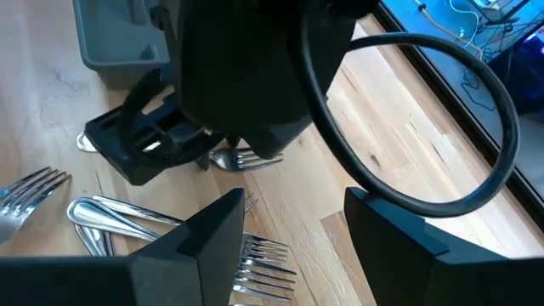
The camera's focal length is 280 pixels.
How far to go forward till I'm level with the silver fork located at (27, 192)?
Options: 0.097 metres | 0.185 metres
0.097 metres
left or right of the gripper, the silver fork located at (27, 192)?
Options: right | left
left
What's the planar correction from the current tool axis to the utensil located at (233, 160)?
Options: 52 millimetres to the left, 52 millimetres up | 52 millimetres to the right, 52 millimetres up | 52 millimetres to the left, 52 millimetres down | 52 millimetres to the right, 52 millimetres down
52 millimetres to the left, 52 millimetres down
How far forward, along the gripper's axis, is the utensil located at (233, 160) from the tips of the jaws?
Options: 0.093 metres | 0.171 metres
0.171 metres
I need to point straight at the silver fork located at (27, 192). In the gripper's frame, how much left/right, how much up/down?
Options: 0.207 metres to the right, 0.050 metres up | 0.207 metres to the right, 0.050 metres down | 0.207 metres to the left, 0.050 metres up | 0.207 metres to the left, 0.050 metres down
0.207 metres to the left, 0.050 metres down
